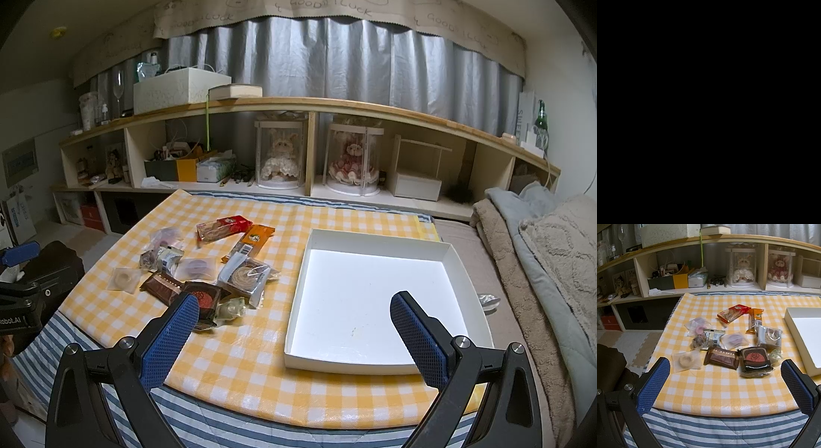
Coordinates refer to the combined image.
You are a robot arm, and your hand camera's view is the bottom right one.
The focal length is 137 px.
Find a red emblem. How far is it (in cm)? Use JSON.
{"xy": [755, 356], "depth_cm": 31.9}
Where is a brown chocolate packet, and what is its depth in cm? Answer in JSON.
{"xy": [722, 357], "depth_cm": 33.3}
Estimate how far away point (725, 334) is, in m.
0.418
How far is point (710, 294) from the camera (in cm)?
60.5
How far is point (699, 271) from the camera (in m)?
0.685
